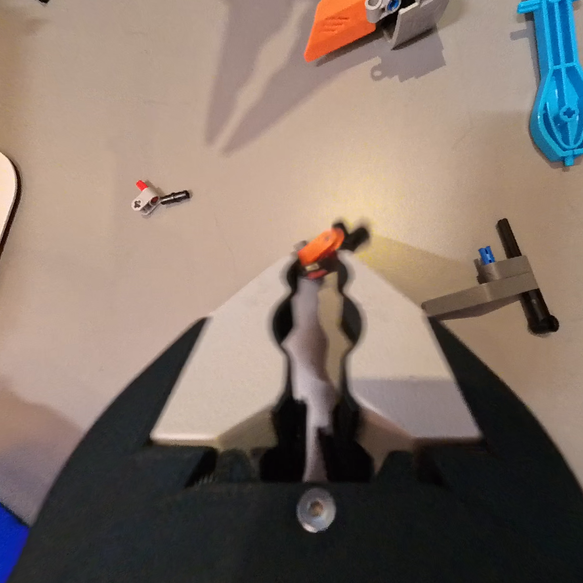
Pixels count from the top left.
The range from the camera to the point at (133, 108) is 20.7 cm.
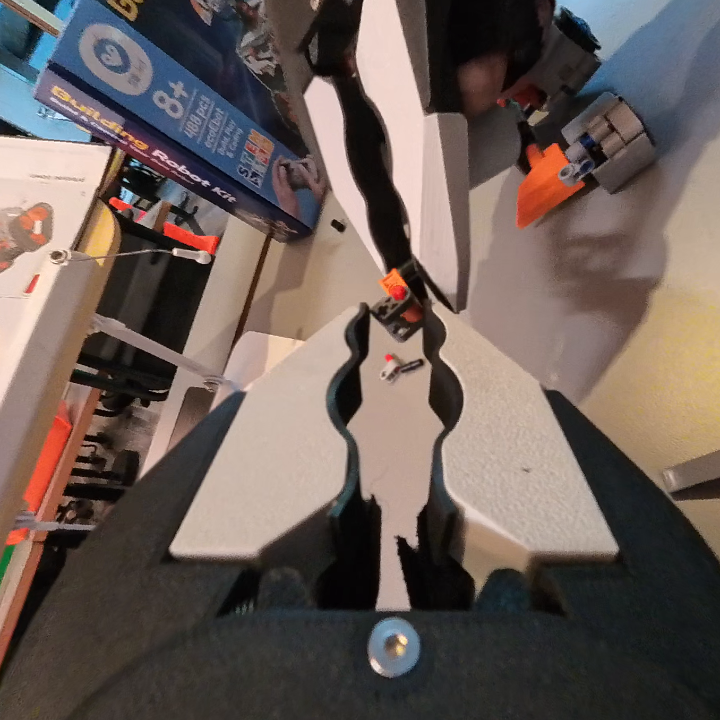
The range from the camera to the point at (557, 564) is 6.0 cm.
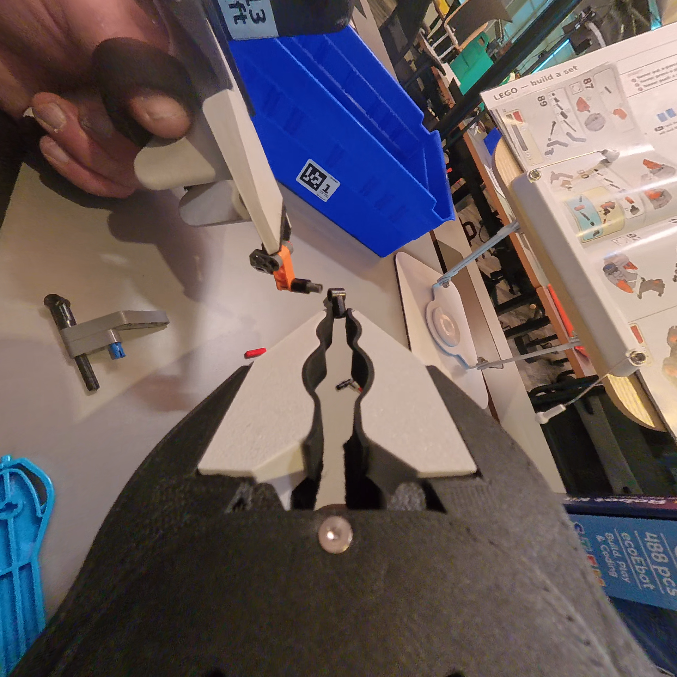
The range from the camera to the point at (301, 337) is 10.9 cm.
